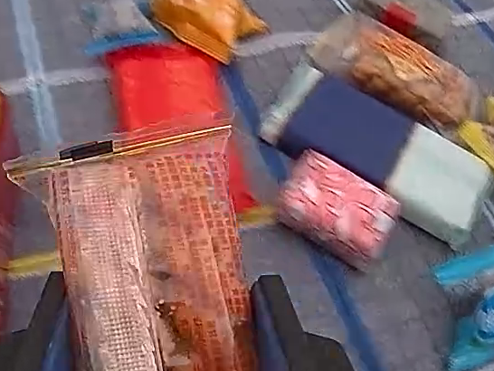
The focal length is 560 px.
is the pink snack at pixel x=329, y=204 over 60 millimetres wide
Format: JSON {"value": false}
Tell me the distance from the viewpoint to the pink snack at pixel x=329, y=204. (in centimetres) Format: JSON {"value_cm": 23.2}
